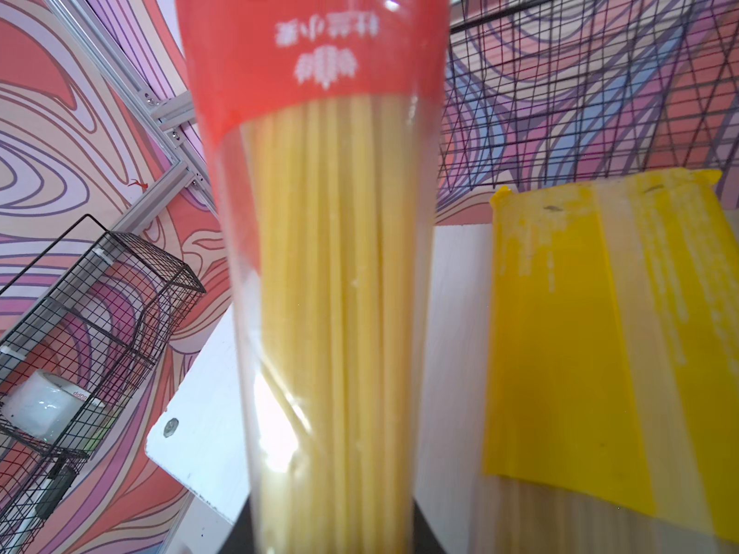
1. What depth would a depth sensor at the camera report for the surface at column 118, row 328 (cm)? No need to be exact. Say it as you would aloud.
Forty-five centimetres
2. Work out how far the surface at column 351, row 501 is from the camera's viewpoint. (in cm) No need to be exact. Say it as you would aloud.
Five centimetres
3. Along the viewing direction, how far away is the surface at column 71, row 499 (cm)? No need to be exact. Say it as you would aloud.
Forty-two centimetres
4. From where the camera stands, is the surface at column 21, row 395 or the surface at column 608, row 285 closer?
The surface at column 608, row 285
